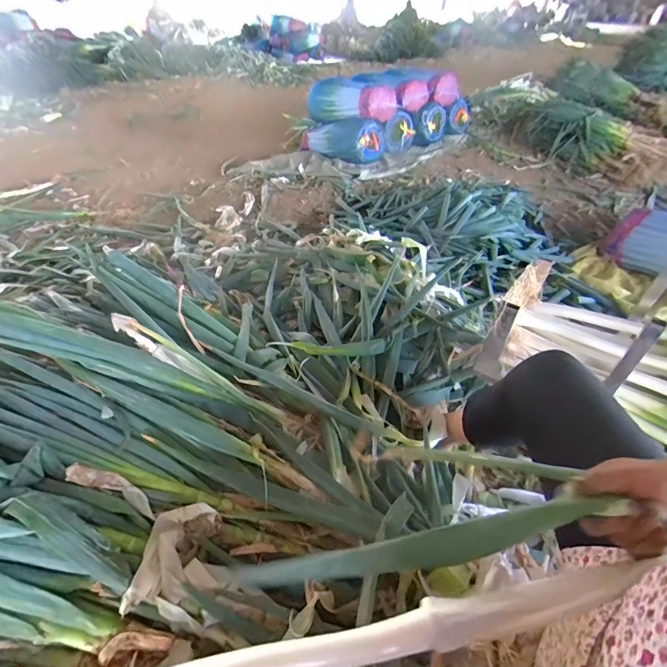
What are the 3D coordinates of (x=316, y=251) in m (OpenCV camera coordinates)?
(-0.063, -0.307, 1.431)

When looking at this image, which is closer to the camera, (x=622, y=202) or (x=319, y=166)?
(x=622, y=202)

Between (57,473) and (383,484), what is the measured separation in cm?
59.1

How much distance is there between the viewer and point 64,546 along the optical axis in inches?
22.03

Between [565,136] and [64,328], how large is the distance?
107.08 inches

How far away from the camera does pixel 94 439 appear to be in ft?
2.36

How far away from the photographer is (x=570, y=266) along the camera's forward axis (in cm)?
148.7

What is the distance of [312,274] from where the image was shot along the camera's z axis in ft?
4.45

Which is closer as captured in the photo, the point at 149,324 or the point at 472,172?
the point at 149,324

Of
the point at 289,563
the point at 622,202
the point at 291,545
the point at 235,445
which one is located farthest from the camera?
the point at 622,202

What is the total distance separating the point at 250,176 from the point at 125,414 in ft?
7.05

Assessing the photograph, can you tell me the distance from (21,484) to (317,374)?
1.938 ft

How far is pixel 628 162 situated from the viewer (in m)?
2.02

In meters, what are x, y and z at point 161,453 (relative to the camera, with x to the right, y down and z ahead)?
(-0.328, 0.229, 0.727)

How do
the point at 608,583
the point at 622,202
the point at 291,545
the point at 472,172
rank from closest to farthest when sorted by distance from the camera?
1. the point at 608,583
2. the point at 291,545
3. the point at 622,202
4. the point at 472,172

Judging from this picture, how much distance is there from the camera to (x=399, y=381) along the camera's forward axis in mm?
1013

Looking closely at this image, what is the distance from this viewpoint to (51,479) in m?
0.63

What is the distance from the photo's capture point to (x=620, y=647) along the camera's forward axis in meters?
0.26

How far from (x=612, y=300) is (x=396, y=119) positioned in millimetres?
1884

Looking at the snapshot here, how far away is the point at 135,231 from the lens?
73.67 inches

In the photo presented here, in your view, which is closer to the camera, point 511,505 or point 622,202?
point 511,505

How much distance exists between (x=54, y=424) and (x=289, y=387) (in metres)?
0.45

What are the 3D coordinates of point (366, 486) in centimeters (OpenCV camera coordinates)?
(6.8, 31.2, 77.6)
